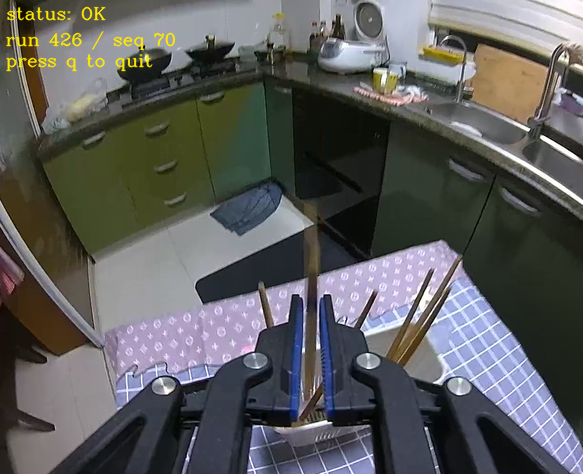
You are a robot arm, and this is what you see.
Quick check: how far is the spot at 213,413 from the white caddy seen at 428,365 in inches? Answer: Roughly 8.7 inches.
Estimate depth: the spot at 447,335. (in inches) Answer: Roughly 14.7 inches.
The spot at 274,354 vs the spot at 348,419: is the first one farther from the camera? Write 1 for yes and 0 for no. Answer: 1
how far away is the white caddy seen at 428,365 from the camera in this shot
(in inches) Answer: Roughly 8.5 inches.
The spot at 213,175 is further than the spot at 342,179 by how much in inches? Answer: Roughly 15.5 inches.
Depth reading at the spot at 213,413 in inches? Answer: Roughly 2.3 inches.
